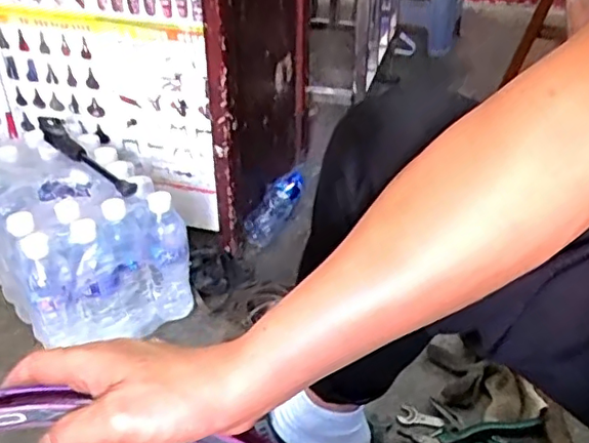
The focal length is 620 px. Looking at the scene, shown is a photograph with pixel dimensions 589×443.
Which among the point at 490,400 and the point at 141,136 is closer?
the point at 490,400

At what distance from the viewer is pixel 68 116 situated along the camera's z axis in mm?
1105

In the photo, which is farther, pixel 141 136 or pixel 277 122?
pixel 277 122

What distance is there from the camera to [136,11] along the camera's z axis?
980mm

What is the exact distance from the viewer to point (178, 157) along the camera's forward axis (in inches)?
43.34

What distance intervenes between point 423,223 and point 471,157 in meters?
0.042

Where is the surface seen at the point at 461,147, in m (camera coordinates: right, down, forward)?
(0.089, -0.039, 0.334)

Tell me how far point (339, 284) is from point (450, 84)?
1.700 metres

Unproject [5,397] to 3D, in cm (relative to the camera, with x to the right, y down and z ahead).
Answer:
(-17.2, 10.5, 36.1)

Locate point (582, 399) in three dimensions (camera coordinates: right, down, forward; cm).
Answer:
(18.9, 11.7, 39.6)

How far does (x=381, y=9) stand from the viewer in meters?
1.669

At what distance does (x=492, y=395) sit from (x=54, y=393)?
66.8 cm

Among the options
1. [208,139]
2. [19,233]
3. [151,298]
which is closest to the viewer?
[19,233]

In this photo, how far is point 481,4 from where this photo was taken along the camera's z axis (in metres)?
2.440

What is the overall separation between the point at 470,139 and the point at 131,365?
22.1 centimetres

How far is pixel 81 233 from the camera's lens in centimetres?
83.7

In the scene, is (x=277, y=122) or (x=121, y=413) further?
(x=277, y=122)

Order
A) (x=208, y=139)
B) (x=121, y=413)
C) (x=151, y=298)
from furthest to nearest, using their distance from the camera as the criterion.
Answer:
(x=208, y=139) > (x=151, y=298) > (x=121, y=413)

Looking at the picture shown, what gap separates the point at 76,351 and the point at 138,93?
0.767 metres

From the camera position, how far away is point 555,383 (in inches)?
15.81

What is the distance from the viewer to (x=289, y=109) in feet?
4.447

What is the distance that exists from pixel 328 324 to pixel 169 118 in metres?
0.791

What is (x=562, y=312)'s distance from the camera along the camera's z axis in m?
0.377
